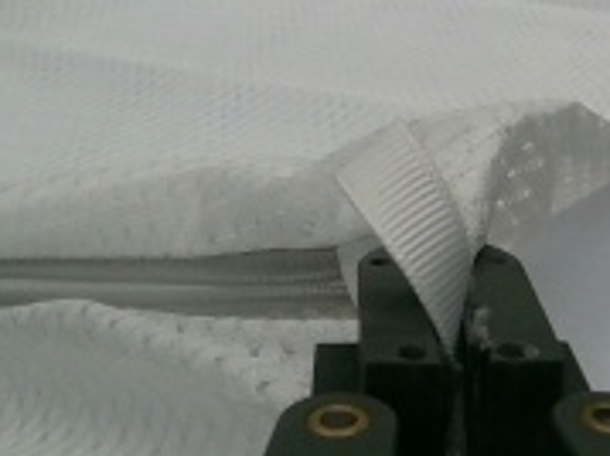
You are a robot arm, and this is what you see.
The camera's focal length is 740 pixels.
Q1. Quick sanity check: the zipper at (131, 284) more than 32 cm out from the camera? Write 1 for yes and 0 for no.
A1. 0

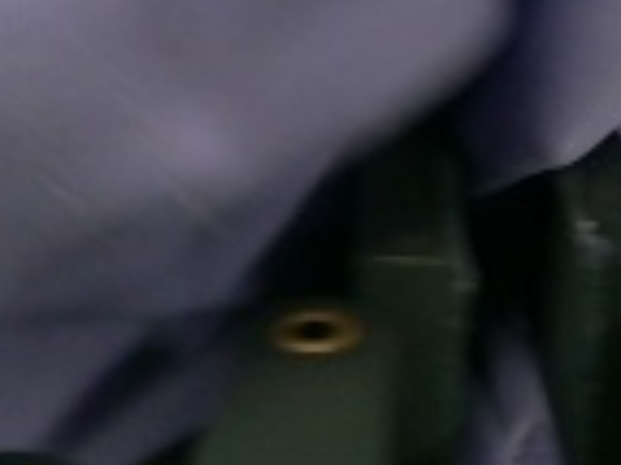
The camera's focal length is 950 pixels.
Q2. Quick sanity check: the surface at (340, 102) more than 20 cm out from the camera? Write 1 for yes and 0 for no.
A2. 0

